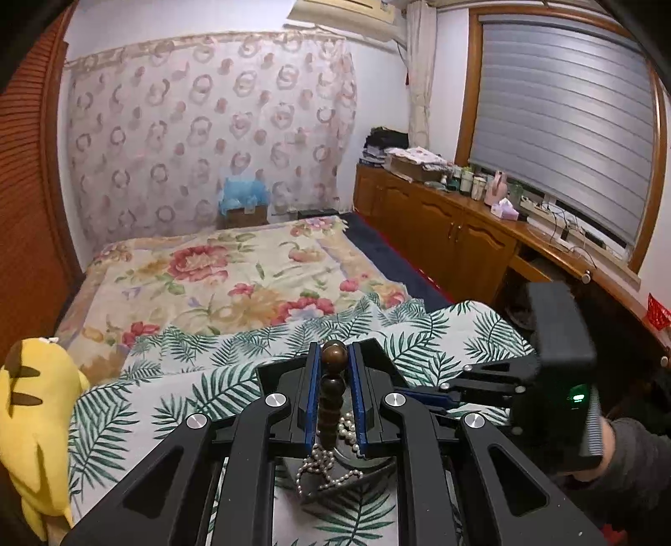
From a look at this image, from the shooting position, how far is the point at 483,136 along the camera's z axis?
55.96 inches

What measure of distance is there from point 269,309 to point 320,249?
46.7 cm

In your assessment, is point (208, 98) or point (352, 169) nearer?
point (208, 98)

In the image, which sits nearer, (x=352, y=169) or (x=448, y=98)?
(x=448, y=98)

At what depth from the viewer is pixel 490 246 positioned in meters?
1.184

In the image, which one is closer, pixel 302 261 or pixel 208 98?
pixel 302 261

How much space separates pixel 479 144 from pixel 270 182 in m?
1.639

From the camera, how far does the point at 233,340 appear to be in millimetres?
645

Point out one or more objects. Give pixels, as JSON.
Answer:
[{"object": "brown wooden bead bracelet", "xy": [331, 399]}, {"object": "yellow plush toy", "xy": [34, 424]}]

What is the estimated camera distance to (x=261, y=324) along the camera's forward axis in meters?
0.722

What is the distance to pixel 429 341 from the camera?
1.134 feet

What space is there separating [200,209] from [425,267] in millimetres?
1697

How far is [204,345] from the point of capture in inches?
24.00

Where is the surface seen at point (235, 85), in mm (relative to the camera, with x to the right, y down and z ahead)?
(-711, -1416, 1316)

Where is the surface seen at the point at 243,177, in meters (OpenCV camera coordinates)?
(-0.703, -0.827, 1.765)

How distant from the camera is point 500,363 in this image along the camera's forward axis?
180 millimetres

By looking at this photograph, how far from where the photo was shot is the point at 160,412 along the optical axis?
0.209m

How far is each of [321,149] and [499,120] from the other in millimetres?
1403
